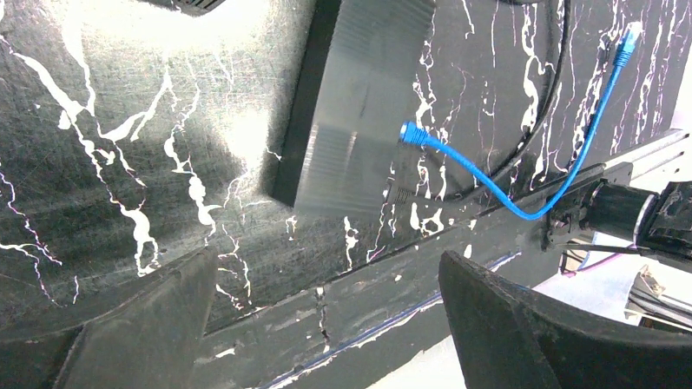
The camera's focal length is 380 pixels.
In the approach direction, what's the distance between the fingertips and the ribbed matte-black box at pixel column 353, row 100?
approximately 0.108 metres
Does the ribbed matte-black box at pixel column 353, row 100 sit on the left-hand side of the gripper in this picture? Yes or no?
no
